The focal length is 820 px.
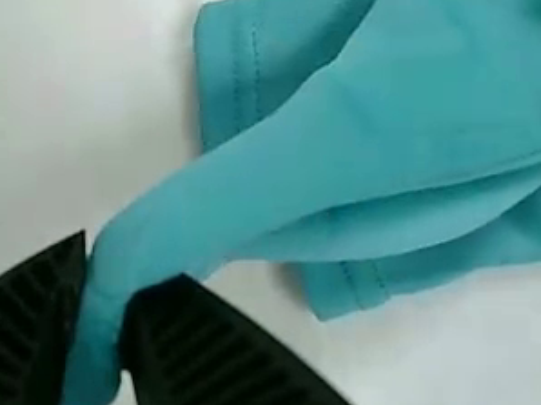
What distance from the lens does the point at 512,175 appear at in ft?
0.626

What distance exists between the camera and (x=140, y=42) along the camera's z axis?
0.262 meters

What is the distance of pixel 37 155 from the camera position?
0.272 m

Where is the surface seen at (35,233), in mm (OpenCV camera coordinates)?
(-79, 11, 271)

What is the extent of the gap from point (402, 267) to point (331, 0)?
76mm

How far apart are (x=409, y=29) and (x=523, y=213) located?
2.03 inches

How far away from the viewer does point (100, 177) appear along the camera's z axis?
264 millimetres

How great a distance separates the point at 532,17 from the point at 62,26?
15.1 cm

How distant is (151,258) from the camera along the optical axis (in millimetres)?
128

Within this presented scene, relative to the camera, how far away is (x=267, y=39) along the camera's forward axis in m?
0.235

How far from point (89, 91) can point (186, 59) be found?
0.036 metres

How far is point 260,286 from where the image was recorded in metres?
0.247

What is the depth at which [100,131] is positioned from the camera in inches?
10.43

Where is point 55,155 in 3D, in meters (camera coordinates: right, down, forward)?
(-0.072, -0.016, 0.270)

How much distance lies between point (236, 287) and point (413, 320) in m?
0.051

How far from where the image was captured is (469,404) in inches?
9.07

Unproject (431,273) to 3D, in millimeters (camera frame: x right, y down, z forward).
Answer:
(40, 18, 218)
